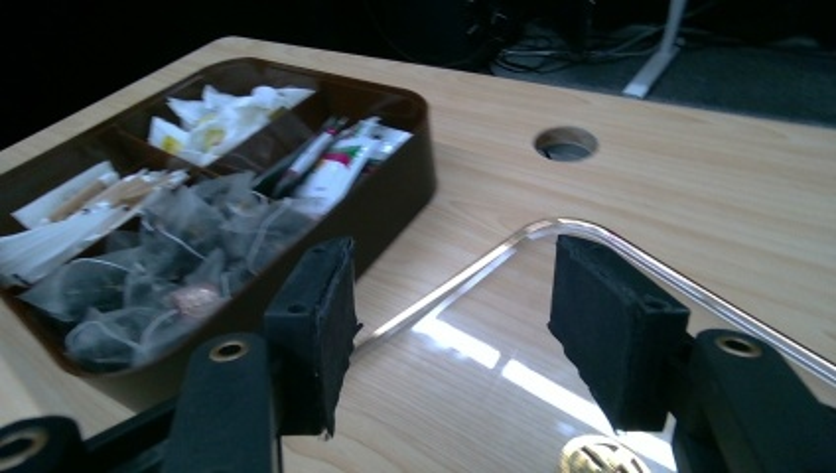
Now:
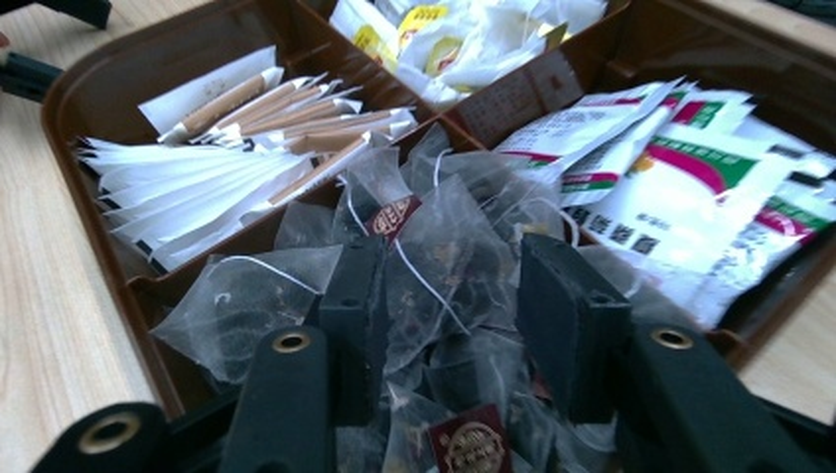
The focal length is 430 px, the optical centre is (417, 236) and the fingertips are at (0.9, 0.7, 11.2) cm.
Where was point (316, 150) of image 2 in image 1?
[127, 203]
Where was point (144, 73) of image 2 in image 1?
[17, 197]
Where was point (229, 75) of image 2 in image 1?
[79, 185]
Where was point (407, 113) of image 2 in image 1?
[183, 172]
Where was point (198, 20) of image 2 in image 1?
[51, 158]
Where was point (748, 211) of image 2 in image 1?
[358, 169]
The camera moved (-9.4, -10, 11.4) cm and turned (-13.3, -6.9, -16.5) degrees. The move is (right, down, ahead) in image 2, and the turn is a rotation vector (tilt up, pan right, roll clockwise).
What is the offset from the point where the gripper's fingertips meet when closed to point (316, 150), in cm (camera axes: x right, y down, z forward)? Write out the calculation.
Same point in image 1: (127, 203)
Lens distortion: small
Corrected for the turn = (127, 203) rotated by (13.3, 6.9, 16.5) degrees = (215, 31)
Shift in y = 31 − 150 = -119 px
Pixels from centre = 31 − 236 = -205 px
Depth = (focal length × move down − pixels from centre × move ahead) ÷ shift = (430 × (-10) − (-205) × 11.4) ÷ (-119) = (-4300 − (-2337)) ÷ (-119) = -1963 ÷ (-119) = 16.5 cm
Right of the camera = (x − centre x) × depth ÷ focal length = (316 − 417) × 16.5 ÷ 430 = -3.9 cm
Down from the camera = (y − centre y) × depth ÷ focal length = (150 − 236) × 16.5 ÷ 430 = -3.3 cm
From the fingertips = (right, down, depth) − fingertips = (-3.9, -3.3, 16.5) − (0.9, 0.7, 11.2) = (-4.8, -4.0, 5.3) cm
Between the fingers? no
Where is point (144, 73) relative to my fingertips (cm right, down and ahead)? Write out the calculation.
Same point in image 1: (17, 197)
Lens distortion: small
Corrected for the turn = (17, 197) rotated by (13.3, 6.9, 16.5) degrees = (118, -3)
Shift in y = -3 − 73 = -76 px
Pixels from centre = -3 − 236 = -239 px
Depth = (focal length × move down − pixels from centre × move ahead) ÷ shift = (430 × (-10) − (-239) × 11.4) ÷ (-76) = (-4300 − (-2724.6)) ÷ (-76) = -1575.4 ÷ (-76) = 20.7 cm
Right of the camera = (x − centre x) × depth ÷ focal length = (144 − 417) × 20.7 ÷ 430 = -13.1 cm
Down from the camera = (y − centre y) × depth ÷ focal length = (73 − 236) × 20.7 ÷ 430 = -7.8 cm
From the fingertips = (right, down, depth) − fingertips = (-13.1, -7.8, 20.7) − (0.9, 0.7, 11.2) = (-14.0, -8.5, 9.5) cm
Between the fingers? no
